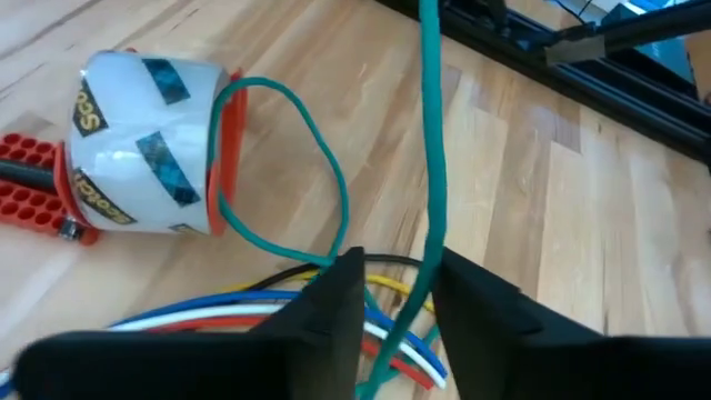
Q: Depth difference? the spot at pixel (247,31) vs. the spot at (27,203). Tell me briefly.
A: About 12.5 cm.
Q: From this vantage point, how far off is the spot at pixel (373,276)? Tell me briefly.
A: Looks like 22.3 cm.
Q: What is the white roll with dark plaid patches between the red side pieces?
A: It is a roll of tape in a red dispenser.
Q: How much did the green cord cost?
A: I can't tell the green cord's price from the photo.
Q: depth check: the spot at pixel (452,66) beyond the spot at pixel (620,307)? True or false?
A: true
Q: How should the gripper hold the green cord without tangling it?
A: Grip it gently and lift slowly, keeping the loop clear.
